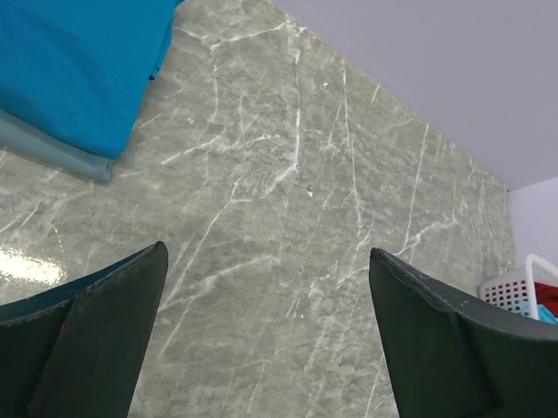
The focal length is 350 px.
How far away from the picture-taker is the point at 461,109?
678 mm

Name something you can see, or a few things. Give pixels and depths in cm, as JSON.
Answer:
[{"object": "grey-blue sheet", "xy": [50, 148], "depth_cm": 28.5}, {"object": "folded shirt", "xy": [75, 58], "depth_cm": 27.9}]

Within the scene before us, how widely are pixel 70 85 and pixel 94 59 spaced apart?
0.031 meters

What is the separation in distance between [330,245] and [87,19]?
1.157 feet

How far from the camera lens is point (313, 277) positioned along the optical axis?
16.93 inches

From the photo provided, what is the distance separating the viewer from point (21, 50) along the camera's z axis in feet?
0.850

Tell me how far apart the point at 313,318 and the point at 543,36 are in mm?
542

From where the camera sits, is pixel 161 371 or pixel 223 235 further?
pixel 223 235

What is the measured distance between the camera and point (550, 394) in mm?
53

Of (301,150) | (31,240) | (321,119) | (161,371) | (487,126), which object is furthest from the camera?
(487,126)

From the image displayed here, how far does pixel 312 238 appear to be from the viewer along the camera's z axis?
0.448 meters

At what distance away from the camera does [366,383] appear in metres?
0.432

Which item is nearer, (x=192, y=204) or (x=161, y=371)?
(x=161, y=371)

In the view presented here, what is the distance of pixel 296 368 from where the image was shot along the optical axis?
38.1 centimetres

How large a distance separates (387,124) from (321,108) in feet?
0.527

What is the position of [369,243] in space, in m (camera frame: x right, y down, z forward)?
(0.132, 0.050, 0.509)

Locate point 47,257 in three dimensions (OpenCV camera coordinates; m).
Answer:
(-0.186, 0.039, 0.280)

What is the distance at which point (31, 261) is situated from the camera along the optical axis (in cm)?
27.3
